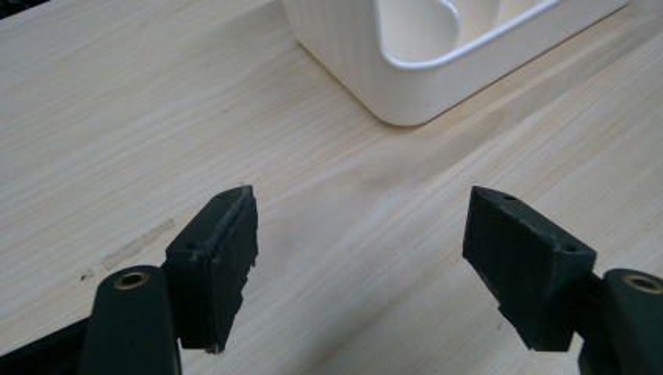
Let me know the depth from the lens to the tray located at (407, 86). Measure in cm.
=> 15.5 centimetres or so.
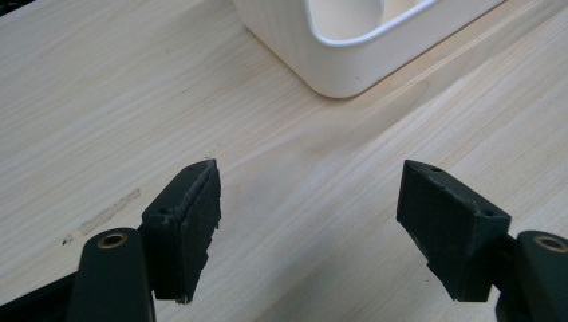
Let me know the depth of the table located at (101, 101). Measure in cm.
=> 22.0 centimetres or so.
